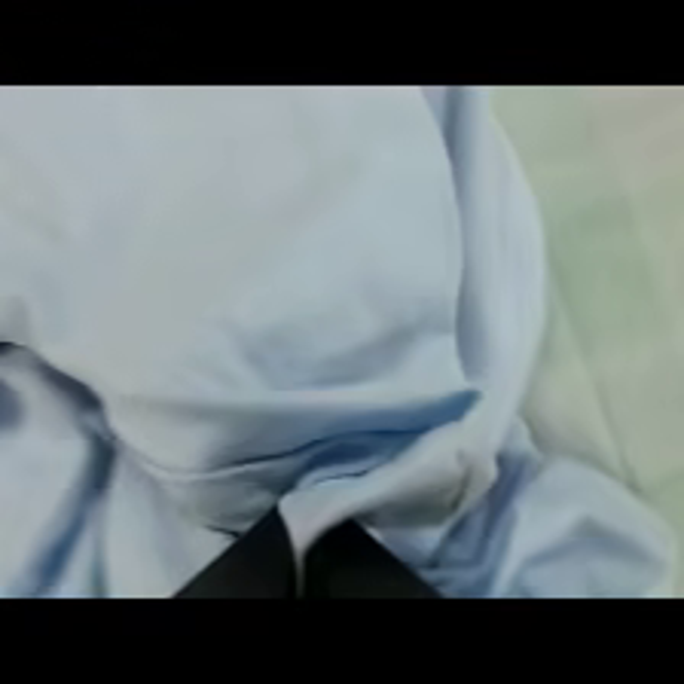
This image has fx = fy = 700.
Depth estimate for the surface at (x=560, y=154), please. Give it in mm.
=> about 247 millimetres
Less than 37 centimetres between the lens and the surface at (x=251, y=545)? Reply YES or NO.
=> YES
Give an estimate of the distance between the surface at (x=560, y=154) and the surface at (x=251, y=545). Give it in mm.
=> about 180 millimetres
